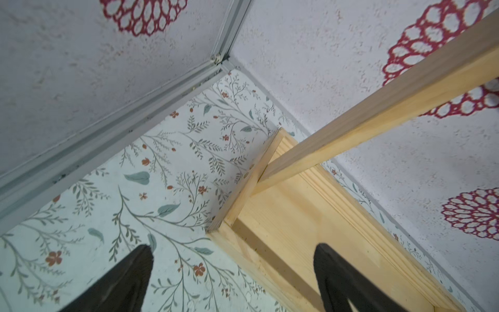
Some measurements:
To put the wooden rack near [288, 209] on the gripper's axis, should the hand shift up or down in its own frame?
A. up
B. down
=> B
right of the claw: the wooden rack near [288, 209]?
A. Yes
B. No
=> A
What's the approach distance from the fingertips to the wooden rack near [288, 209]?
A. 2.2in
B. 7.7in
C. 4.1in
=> B
